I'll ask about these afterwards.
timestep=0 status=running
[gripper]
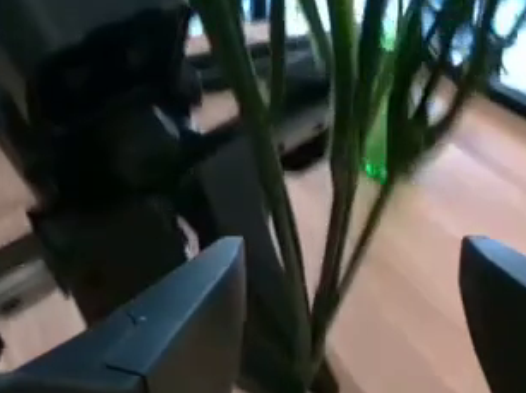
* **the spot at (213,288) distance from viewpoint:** 8 cm
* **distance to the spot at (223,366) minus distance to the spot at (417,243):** -31 cm
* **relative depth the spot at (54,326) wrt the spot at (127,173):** 18 cm
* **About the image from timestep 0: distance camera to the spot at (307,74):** 19 cm
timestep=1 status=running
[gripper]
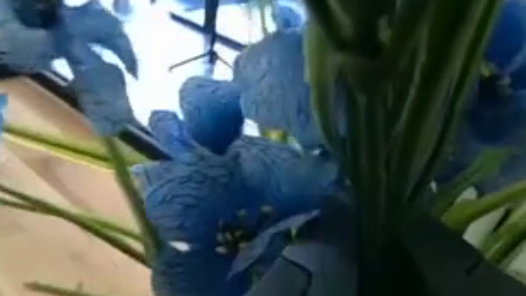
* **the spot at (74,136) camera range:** 62 cm
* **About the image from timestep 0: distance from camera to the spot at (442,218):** 42 cm
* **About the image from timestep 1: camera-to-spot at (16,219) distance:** 49 cm
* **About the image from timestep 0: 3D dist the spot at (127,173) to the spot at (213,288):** 9 cm
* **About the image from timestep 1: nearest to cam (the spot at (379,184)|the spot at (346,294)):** The spot at (346,294)
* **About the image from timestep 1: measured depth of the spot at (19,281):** 43 cm
